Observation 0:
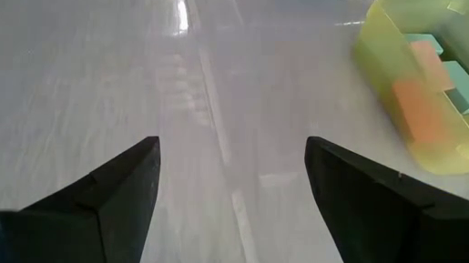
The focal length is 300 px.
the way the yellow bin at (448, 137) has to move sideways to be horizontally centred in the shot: left.
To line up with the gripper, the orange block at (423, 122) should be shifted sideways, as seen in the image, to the left.
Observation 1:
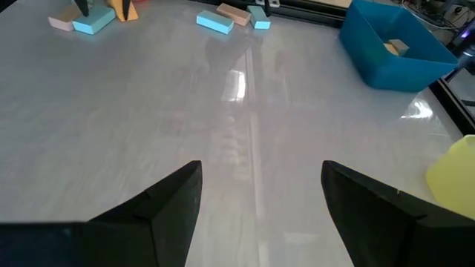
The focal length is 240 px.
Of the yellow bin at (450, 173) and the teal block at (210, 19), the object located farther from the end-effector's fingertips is the teal block.
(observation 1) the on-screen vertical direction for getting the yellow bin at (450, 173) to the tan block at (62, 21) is up
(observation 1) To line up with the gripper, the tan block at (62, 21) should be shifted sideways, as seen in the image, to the right.
